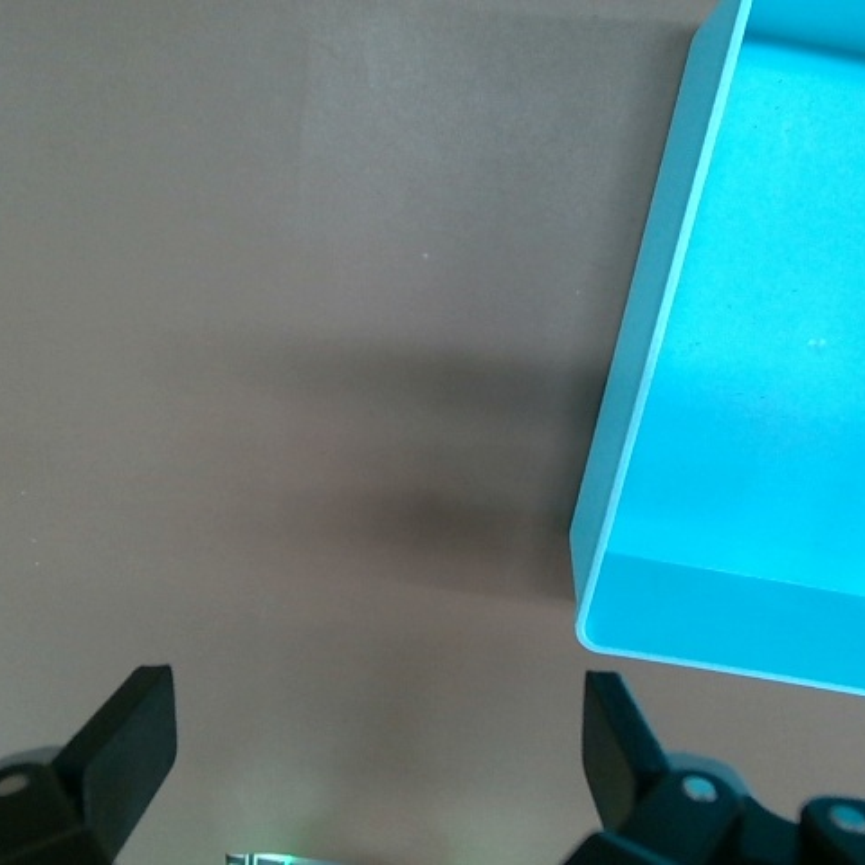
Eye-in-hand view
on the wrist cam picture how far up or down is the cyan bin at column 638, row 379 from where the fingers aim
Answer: You need 6.7 cm up.
